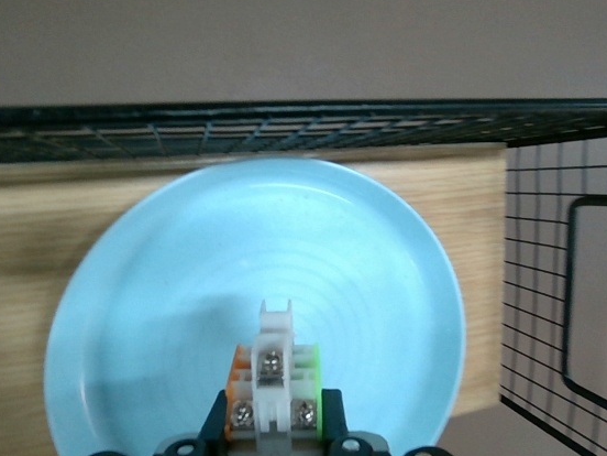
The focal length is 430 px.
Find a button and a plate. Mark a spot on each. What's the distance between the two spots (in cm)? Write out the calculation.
Button: at (273, 371), depth: about 12.5 cm
Plate: at (225, 271), depth: about 20.3 cm
Difference across the image: about 3.9 cm
Depth difference = 20.3 - 12.5 = 7.8 cm
Total distance = sqrt(difference across the image^2 + depth difference^2) = sqrt(3.9^2 + 7.8^2) = 8.7 cm
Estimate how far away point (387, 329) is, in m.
0.235
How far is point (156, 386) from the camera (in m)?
0.202
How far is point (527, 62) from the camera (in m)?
0.405
